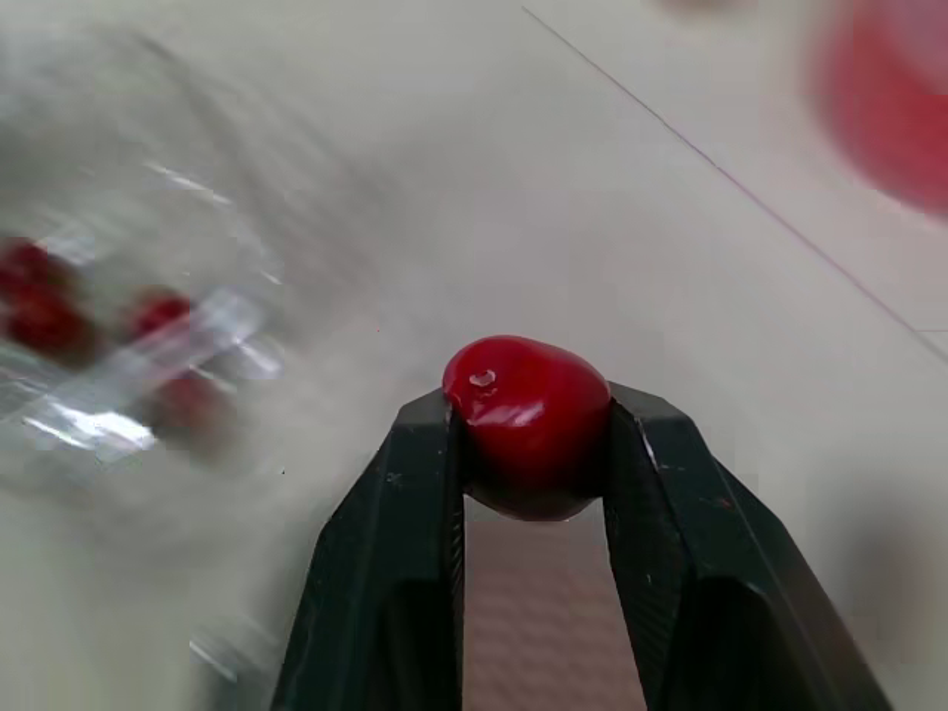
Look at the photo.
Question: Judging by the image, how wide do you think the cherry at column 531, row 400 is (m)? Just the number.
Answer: 0.02

